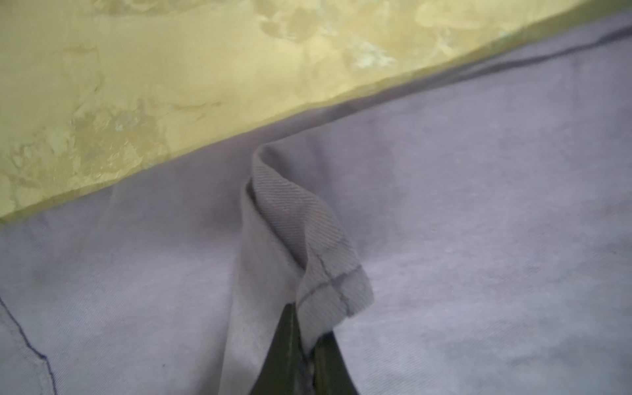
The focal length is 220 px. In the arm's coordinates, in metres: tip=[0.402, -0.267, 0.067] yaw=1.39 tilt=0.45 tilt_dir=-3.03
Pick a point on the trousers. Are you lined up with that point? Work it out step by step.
Trousers: pixel (479, 239)
Spot straight below the gripper: (315, 282)
Gap right in the image ≈ 0.086 m
Gap up in the image ≈ 0.027 m
Image right, in the arm's axes = (cos(yaw), sin(yaw)) = (cos(1.39), sin(1.39)) = (0.180, 0.984)
Image up, in the arm's axes = (-sin(yaw), cos(yaw)) = (-0.984, 0.180)
Move = gap right · image right + gap up · image up = 0.086 · (0.180, 0.984) + 0.027 · (-0.984, 0.180) = (-0.011, 0.089) m
Goal = tip + move = (0.402, -0.267) + (-0.011, 0.089) = (0.391, -0.178) m
Length of the move = √((-0.011)² + 0.089²) = 0.090 m
Lined up (within 0.02 m)? 0.090 ≥ 0.02, so no
